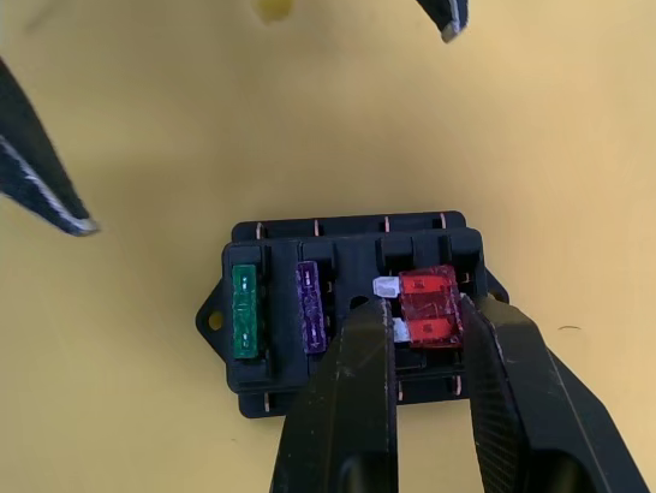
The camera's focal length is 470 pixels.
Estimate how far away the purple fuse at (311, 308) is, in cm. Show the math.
Real size ≈ 2.1 cm
Opposite edges: (305, 261), (317, 353)
Size in the image = √((317 - 305)² + (353 - 261)²) = 93 px
Depth = focal length · real size / size in the image = 470 · 2.1 / 93 = 10.6 cm
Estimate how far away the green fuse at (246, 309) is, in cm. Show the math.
Real size ≈ 2.1 cm
Opposite edges: (246, 265), (246, 358)
Size in the image = 358 - 265 = 93 px
Depth = focal length · real size / size in the image = 470 · 2.1 / 93 = 10.6 cm
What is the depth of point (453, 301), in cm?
10.6
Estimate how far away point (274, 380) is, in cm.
10.8
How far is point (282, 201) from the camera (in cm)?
13.2
